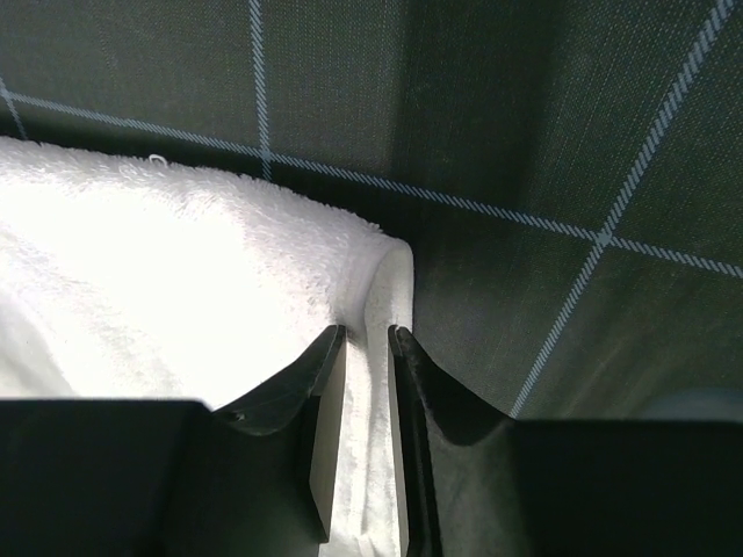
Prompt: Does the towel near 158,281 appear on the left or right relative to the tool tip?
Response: Confirmed: left.

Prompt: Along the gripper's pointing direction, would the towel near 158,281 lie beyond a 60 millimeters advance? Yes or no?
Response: No.

